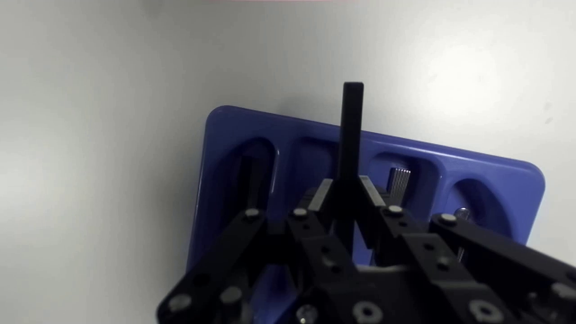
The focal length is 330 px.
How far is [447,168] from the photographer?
258 millimetres

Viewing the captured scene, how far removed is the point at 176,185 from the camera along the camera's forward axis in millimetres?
352

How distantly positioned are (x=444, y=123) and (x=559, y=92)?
9.5cm

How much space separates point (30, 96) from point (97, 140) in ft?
0.30

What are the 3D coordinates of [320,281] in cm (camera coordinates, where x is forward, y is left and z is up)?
(8.3, -0.8, -3.0)

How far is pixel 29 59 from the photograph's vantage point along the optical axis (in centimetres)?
35.8

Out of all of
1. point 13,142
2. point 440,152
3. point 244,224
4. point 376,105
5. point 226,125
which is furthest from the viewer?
point 13,142

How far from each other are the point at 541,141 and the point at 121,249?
1.433ft

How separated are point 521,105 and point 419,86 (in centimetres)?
8.9

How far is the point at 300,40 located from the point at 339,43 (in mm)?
36

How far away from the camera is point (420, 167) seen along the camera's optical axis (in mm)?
287

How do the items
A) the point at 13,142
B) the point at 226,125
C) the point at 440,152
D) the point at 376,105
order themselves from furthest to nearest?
the point at 13,142 → the point at 376,105 → the point at 226,125 → the point at 440,152

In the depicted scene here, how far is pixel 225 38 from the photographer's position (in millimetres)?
322

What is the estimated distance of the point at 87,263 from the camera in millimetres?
382

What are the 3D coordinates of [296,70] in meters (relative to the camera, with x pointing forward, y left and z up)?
(0.316, -0.008, 0.089)

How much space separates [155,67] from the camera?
1.107ft

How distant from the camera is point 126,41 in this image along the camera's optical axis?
0.34 metres

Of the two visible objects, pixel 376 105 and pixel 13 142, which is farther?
pixel 13 142

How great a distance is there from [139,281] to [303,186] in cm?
22.3

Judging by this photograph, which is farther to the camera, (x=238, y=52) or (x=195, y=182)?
(x=195, y=182)

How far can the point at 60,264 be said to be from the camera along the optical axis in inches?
15.28

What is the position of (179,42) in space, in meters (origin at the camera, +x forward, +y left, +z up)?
(0.330, 0.108, 0.121)

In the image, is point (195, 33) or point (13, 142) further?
point (13, 142)
